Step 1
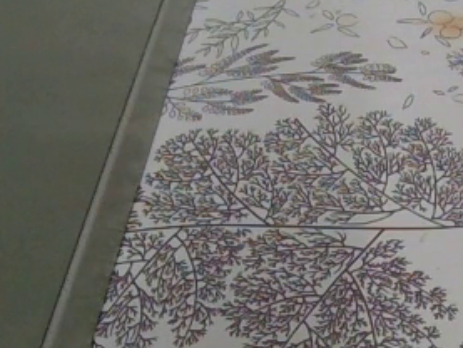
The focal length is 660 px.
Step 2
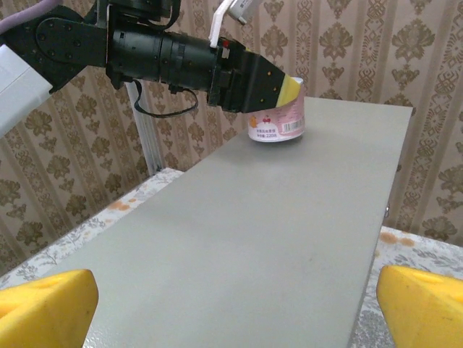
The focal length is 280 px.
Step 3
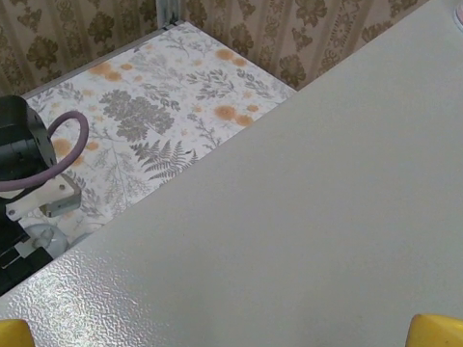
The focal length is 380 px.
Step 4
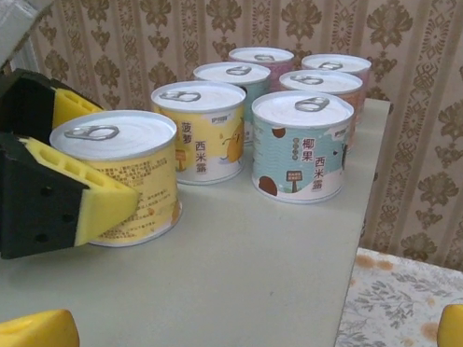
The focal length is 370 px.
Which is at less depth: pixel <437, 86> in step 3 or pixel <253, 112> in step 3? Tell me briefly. It's pixel <437, 86> in step 3.
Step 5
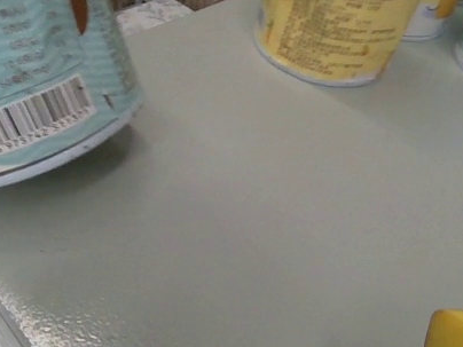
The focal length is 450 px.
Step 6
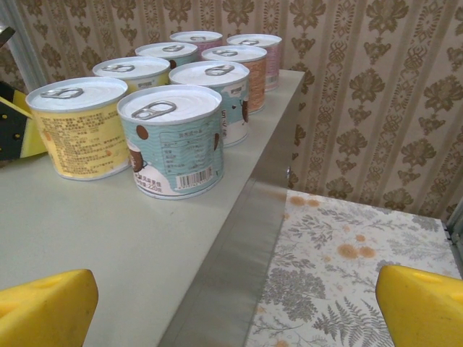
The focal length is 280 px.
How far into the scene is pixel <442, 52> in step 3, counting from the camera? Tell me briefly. It's roughly 276 mm from the lens.
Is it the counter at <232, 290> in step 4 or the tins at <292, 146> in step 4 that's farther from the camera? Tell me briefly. The tins.
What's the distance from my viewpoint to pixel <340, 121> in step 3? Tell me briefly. That's 223 mm.
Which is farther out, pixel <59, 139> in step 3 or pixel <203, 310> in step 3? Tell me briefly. Pixel <59, 139> in step 3 is further.
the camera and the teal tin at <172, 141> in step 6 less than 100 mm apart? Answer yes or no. No.
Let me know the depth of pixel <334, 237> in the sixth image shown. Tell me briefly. I'd estimate 630 mm.
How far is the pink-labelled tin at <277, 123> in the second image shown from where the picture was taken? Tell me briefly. The depth is 336 mm.
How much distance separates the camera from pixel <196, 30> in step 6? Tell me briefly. Maybe 636 mm.
